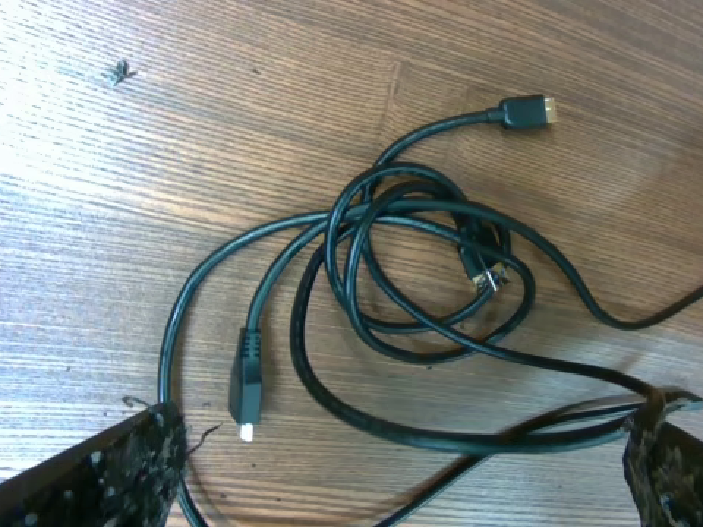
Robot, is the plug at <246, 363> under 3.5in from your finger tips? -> No
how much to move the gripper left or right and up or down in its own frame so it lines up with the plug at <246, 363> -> 3.0in left / 2.6in down
